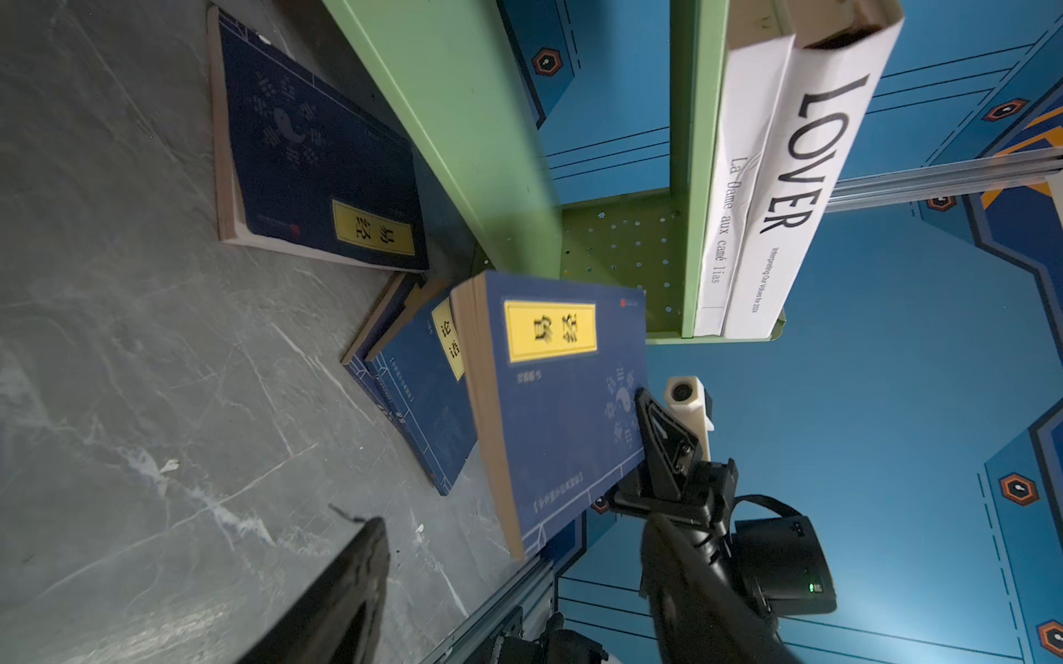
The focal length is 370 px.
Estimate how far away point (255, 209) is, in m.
0.22
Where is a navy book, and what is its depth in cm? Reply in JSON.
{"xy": [551, 401], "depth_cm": 21.5}
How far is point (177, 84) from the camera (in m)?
0.21
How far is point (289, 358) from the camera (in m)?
0.27
